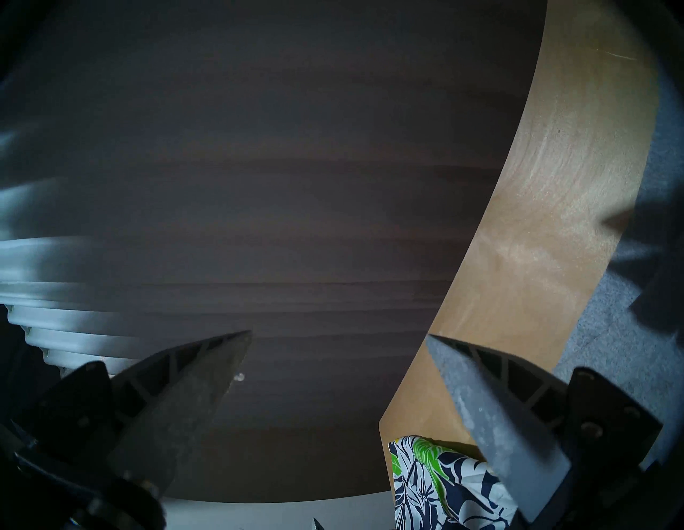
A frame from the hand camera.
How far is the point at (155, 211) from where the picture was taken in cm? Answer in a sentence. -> The depth is 75.9 cm.
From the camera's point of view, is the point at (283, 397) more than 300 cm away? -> No.
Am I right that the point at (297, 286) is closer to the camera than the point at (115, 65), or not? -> No.
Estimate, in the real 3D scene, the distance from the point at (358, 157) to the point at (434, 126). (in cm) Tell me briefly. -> Best guess: 22.3 cm.
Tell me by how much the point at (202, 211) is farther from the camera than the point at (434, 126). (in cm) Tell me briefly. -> 10.4 cm, approximately.
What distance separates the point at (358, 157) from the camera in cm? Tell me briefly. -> Looks like 71.3 cm.
